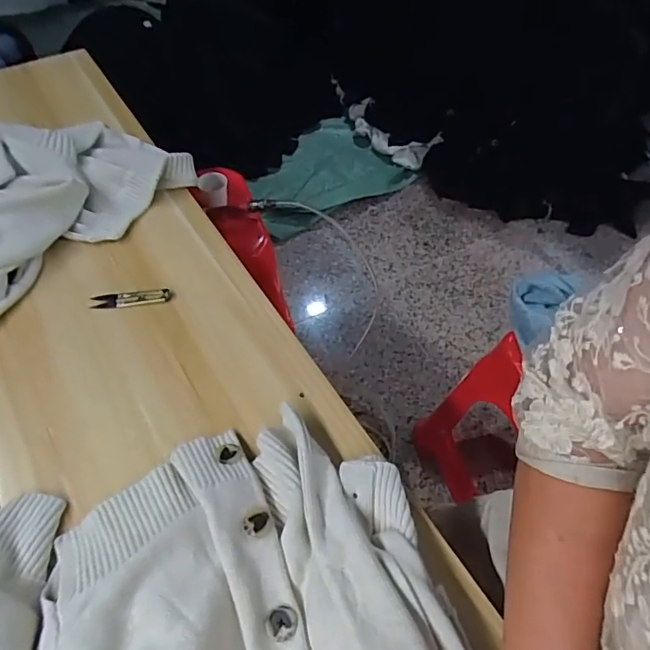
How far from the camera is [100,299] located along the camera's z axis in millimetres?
656

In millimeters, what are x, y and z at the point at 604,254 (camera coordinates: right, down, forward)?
(943, -239, 1704)

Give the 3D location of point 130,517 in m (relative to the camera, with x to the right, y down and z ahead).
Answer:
(-0.186, 0.185, 0.484)

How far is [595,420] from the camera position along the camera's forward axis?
30.0 cm

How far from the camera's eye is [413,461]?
1290 mm

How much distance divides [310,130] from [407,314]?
0.94 meters

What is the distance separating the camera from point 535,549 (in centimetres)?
32.2

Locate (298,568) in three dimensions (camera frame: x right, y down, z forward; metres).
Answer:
(-0.024, 0.220, 0.457)

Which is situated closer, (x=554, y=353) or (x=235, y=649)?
(x=554, y=353)

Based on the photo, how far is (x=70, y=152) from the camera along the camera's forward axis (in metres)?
0.72

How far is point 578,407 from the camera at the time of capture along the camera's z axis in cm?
30.5

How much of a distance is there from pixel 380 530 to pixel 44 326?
47.4cm

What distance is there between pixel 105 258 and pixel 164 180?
156mm

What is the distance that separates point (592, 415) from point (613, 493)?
5.1 cm

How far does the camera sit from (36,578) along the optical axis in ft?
1.50

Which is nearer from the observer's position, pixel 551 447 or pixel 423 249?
pixel 551 447

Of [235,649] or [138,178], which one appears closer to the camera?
[235,649]

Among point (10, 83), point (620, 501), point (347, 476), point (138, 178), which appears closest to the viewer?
point (620, 501)

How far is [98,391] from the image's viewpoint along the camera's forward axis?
59.6 centimetres

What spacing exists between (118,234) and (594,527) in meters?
0.67

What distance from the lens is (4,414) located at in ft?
1.87

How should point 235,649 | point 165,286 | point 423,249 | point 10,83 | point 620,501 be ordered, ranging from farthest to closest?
point 423,249
point 10,83
point 165,286
point 235,649
point 620,501

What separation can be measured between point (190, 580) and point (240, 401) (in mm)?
203
